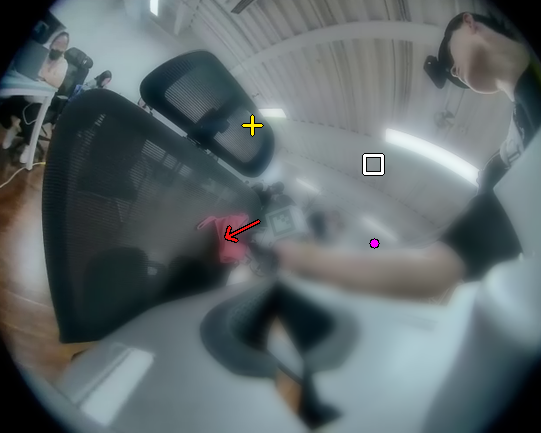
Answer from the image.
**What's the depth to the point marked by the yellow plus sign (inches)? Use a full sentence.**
From the viewpoint of this photo, the point marked by the yellow plus sign is 12.1 inches away.

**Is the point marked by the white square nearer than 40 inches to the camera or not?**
no

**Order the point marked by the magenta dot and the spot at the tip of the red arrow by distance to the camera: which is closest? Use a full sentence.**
Of the spot at the tip of the red arrow and the point marked by the magenta dot, the one nearer the lens is the spot at the tip of the red arrow.

